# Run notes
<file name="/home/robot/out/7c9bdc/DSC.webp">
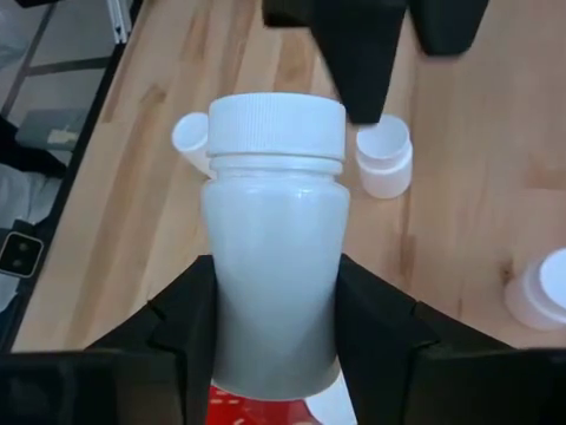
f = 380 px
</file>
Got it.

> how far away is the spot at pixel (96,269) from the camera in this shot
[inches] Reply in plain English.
The spot at pixel (96,269) sits about 15.4 in away.
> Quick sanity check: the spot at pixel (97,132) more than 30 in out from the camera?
No.
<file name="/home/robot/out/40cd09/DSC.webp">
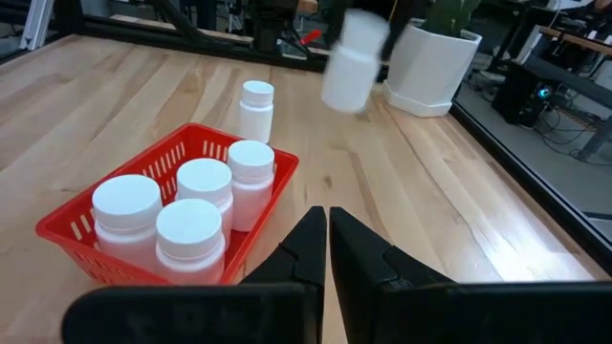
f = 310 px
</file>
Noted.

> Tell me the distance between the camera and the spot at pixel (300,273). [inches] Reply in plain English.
Approximately 2.4 in.
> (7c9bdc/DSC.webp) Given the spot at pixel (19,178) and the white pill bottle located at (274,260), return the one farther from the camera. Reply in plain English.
The farther one is the spot at pixel (19,178).
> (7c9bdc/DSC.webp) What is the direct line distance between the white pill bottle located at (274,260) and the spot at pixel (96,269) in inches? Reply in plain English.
My estimate is 14.4 in.
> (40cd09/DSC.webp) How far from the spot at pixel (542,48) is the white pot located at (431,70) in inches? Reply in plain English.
That's roughly 149.5 in.
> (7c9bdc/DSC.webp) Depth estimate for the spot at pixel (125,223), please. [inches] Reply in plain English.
Its depth is about 15.8 in.
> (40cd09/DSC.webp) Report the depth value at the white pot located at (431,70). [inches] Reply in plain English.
Close to 20.1 in.
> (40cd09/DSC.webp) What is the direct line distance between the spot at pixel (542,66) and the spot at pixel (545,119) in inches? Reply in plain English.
Somewhere around 20.7 in.
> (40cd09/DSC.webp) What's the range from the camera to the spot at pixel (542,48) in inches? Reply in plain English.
The spot at pixel (542,48) sits about 129.4 in away.
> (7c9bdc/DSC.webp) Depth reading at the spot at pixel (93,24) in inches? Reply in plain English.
About 82.0 in from the camera.
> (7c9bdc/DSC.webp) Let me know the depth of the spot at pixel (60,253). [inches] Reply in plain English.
The depth is 16.2 in.
